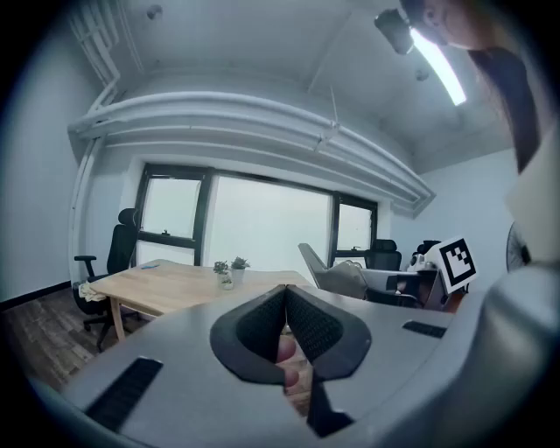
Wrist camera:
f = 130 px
What's the depth to point <282, 201>, in feet?
5.4 ft, roughly.
What's the depth to point <192, 164>, in feet?
4.2 ft, roughly.
What's the depth to point <360, 118>, in feet?
5.2 ft, roughly.
